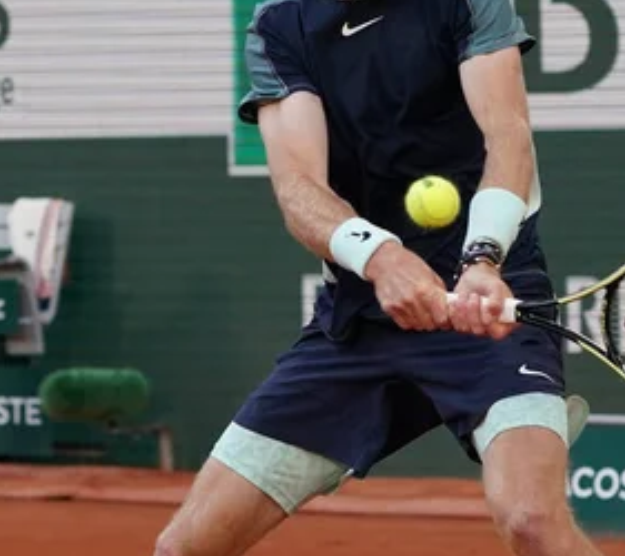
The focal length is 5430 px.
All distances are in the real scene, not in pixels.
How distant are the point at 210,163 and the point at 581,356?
8.02 feet

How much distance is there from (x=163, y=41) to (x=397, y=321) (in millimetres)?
16142

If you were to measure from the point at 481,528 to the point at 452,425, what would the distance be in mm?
12004

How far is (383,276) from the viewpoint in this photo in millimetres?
9368

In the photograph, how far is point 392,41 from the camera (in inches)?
392

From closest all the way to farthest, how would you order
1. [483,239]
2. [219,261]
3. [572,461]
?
[483,239] → [572,461] → [219,261]

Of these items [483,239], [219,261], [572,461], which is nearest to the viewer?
[483,239]

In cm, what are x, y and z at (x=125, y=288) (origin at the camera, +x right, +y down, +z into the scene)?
(-88, 5, 2571)

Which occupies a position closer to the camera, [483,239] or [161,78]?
[483,239]

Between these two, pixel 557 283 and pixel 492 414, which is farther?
pixel 557 283

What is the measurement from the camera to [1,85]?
26.2 meters

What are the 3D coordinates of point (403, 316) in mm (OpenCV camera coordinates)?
(157, 67, 9336)

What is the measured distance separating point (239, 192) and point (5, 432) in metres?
1.68

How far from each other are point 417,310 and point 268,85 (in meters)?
0.95

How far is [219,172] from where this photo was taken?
998 inches

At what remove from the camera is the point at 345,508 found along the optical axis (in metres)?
23.2

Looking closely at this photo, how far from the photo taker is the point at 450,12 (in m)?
9.91

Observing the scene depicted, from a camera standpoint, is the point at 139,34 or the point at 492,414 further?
the point at 139,34

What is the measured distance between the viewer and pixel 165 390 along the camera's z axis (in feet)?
84.0

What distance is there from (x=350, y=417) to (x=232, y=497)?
0.87 ft

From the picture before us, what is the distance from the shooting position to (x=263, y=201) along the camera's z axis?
985 inches

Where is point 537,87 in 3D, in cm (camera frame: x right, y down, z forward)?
(99, -84, 2387)

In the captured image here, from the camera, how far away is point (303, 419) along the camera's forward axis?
32.9ft
